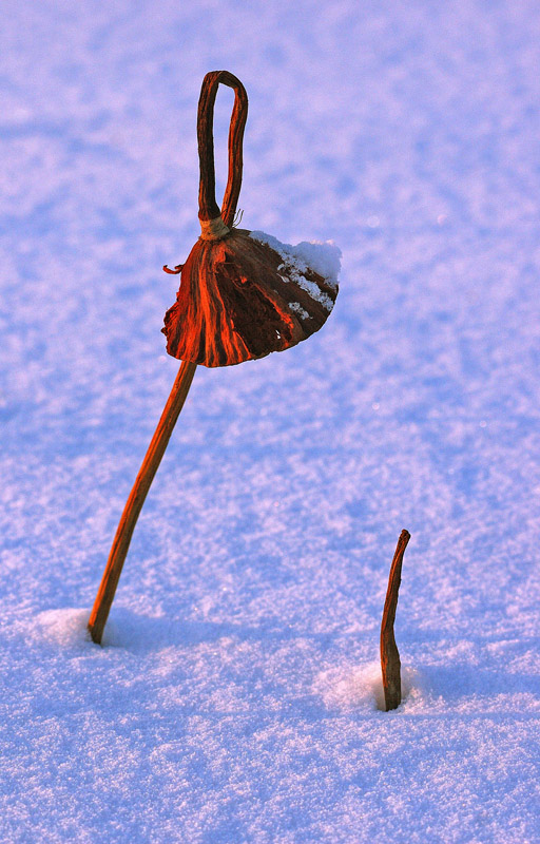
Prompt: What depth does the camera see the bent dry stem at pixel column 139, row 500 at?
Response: 26.3 in

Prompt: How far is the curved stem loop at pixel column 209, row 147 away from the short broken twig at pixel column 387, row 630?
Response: 9.1 in

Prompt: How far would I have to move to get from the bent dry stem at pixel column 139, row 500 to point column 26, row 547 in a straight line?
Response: 7.1 in

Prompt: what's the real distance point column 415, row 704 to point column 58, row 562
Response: 9.8 in

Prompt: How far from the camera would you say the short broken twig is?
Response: 25.1 in

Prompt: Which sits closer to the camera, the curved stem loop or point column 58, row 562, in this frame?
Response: the curved stem loop

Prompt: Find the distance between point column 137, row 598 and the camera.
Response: 30.7 in

